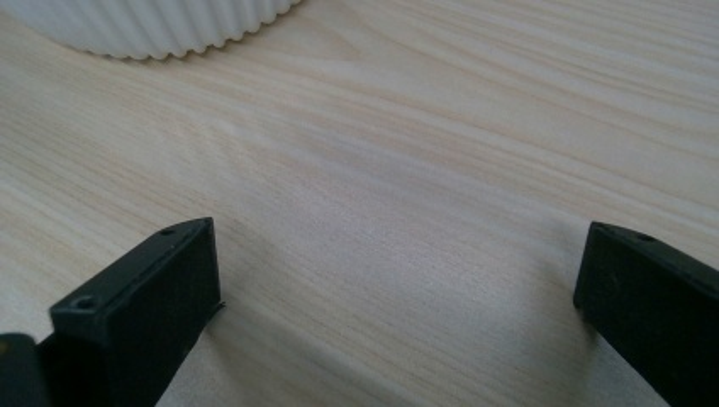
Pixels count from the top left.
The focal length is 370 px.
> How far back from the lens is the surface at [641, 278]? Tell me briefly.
About 6.6 centimetres from the camera.
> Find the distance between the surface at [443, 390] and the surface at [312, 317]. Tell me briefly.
Looks like 3.8 centimetres.
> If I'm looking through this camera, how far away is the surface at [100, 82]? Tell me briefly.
It's roughly 13.8 centimetres from the lens.
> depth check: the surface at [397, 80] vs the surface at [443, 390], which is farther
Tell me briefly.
The farther one is the surface at [397, 80].
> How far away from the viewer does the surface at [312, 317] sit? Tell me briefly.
Looks like 10.1 centimetres.
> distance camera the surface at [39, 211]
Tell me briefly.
Approximately 11.4 centimetres.
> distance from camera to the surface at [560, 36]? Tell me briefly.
Looks like 14.3 centimetres.
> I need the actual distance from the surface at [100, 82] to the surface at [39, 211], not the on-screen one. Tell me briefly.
Somewhere around 5.4 centimetres.
